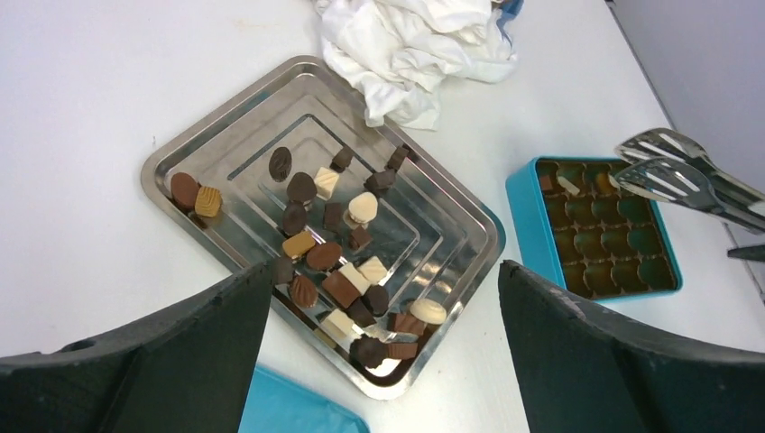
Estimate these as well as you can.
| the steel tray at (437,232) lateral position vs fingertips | Right: 6.1 centimeters. |
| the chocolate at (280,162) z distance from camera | 42.2 centimeters. |
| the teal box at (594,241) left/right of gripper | Right. |
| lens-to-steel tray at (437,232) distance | 46.6 centimeters. |
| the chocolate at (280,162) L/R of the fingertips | Left. |
